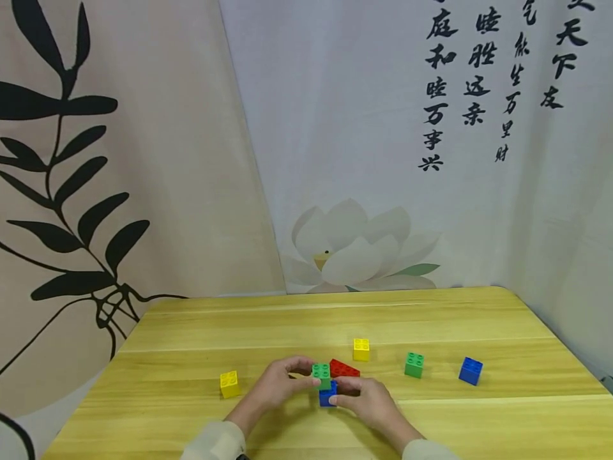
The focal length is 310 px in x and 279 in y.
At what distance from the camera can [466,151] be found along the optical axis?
2.079 ft

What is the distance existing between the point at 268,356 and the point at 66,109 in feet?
2.19

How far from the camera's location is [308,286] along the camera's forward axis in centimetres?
84.6

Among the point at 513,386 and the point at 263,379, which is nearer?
the point at 263,379

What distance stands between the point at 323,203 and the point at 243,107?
0.28 m

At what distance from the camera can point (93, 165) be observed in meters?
0.62

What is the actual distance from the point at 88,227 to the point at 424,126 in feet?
2.41

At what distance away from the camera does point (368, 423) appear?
0.48 meters

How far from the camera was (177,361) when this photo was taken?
26.44 inches

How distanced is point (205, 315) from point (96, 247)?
0.31 metres

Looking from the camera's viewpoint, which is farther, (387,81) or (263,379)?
(387,81)

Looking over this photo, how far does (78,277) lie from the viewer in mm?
612

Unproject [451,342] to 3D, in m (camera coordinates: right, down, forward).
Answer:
(0.318, 0.274, 0.671)

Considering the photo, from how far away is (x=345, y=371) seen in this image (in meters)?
0.60

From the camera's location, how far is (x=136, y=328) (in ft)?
2.50

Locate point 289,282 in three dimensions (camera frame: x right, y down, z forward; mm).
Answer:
(-46, 159, 836)

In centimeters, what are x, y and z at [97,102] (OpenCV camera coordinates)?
(-38.5, -26.0, 56.5)

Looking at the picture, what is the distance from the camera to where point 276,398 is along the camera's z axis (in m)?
0.48

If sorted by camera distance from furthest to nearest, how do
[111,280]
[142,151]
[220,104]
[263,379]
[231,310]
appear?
[231,310]
[111,280]
[142,151]
[220,104]
[263,379]

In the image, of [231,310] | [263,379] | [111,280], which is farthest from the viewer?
[231,310]

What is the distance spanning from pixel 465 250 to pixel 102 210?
33.87 inches

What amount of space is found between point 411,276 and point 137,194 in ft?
2.35

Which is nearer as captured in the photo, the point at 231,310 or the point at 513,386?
the point at 513,386
